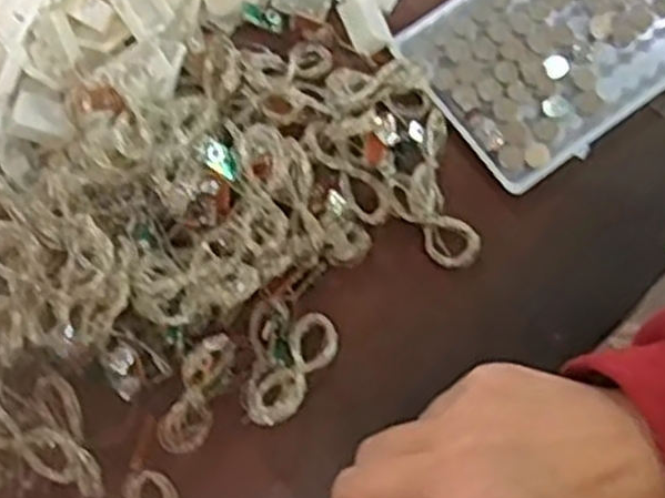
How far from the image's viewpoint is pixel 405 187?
392 millimetres

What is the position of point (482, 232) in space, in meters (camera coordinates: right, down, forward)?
(0.066, -0.008, 0.391)

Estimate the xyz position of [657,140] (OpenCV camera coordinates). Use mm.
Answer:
(150, -51, 410)

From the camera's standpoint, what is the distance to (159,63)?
37.6cm

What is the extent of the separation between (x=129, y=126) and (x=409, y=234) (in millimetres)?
130

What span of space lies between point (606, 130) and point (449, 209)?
0.085 metres

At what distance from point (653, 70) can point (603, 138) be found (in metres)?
0.042

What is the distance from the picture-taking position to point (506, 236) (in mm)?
391

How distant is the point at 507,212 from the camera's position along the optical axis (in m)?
0.394

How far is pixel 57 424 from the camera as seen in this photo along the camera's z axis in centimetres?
35.4

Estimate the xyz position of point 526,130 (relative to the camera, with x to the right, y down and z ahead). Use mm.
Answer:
(88, -55, 400)

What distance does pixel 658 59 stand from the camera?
1.364ft

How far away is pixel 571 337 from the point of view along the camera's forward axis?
0.387m

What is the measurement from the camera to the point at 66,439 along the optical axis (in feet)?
1.142

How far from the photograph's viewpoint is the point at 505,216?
1.290ft
